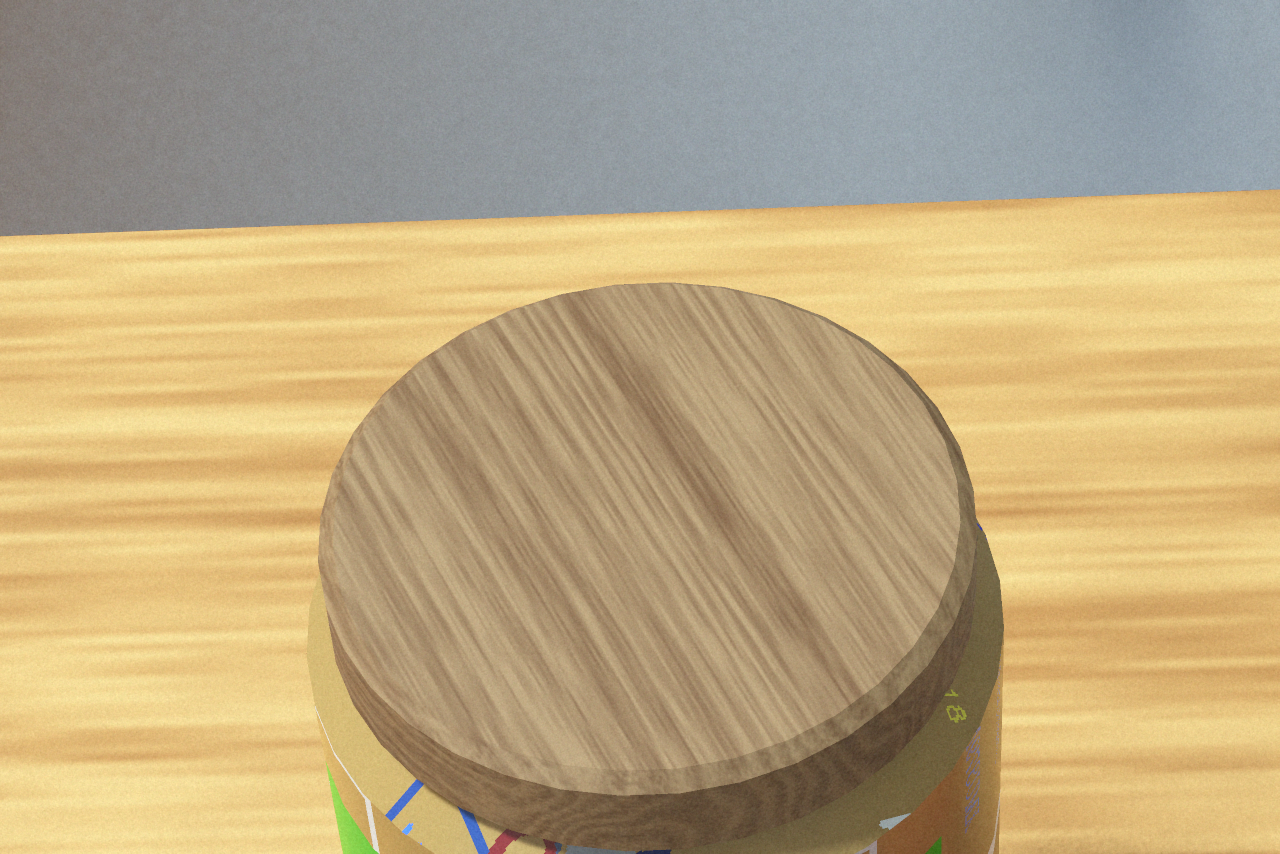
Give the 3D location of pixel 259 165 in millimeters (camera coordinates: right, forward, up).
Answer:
(-191, 2069, 131)

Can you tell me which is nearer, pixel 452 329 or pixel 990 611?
pixel 990 611

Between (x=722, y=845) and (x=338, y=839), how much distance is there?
179mm

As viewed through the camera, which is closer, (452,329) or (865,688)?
(865,688)

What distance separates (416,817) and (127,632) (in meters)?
0.199

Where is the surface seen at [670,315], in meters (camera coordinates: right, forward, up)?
(0.004, 0.509, 0.014)

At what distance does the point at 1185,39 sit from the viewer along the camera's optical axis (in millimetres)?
2092

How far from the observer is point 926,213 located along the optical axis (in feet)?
2.382

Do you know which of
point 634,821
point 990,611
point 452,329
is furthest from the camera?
point 452,329

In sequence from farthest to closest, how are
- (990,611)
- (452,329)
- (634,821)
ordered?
(452,329) → (990,611) → (634,821)

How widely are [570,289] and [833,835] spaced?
0.829 ft

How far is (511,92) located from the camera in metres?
2.093

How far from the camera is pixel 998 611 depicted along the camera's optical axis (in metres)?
0.501

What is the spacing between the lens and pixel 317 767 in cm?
65.5

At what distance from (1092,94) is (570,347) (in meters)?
1.589

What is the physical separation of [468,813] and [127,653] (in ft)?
0.660

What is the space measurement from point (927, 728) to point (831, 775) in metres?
0.019

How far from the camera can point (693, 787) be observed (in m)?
0.465

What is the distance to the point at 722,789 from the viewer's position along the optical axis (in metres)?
0.466

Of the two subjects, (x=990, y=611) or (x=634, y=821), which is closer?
(x=634, y=821)

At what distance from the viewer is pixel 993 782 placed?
0.511 m

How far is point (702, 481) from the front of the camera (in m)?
0.492

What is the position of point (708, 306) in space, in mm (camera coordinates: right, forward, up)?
(8, 510, 15)
